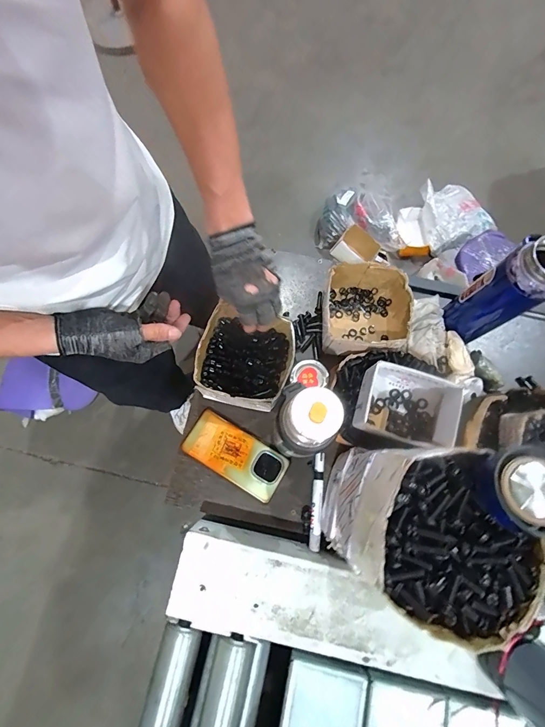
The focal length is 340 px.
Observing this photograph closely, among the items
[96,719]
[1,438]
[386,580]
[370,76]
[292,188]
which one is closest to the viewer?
[386,580]

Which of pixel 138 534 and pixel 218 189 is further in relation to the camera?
pixel 138 534

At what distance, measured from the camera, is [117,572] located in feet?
3.604

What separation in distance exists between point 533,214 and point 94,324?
206.7 centimetres

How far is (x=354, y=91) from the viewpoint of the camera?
5.548ft

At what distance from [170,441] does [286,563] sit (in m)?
0.772

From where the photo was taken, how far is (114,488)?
1203mm

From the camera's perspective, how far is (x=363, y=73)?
1.683m

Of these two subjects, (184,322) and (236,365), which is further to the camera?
(236,365)

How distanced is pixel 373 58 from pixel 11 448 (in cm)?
233.5

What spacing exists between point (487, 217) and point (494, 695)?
150.3 cm

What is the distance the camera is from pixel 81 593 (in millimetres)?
1083

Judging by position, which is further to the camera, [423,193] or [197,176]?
[423,193]

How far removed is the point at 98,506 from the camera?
117.5 cm

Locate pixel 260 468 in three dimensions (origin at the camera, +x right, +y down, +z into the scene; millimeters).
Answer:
(-18, 165, 535)

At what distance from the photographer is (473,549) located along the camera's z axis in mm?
293

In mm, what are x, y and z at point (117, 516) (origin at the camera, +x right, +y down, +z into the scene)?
(-531, 524, 1164)

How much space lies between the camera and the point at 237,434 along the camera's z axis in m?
0.551

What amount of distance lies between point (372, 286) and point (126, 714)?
1.333 meters

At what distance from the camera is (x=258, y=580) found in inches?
17.63

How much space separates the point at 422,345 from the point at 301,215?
3.587ft

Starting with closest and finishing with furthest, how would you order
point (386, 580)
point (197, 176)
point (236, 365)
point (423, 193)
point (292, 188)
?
point (386, 580)
point (197, 176)
point (236, 365)
point (423, 193)
point (292, 188)

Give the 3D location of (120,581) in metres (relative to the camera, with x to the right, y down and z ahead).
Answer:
(-0.488, 0.697, 1.088)
